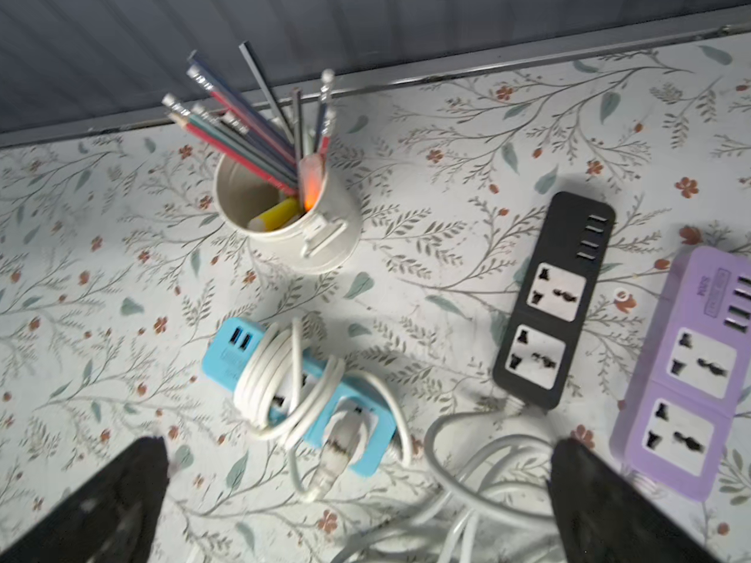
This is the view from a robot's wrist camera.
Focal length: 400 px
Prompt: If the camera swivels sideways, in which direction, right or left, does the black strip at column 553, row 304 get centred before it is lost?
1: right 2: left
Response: 1

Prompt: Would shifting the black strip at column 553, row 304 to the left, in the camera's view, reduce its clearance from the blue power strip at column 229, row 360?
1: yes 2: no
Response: 1

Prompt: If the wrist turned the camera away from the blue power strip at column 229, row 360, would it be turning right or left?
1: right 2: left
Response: 1

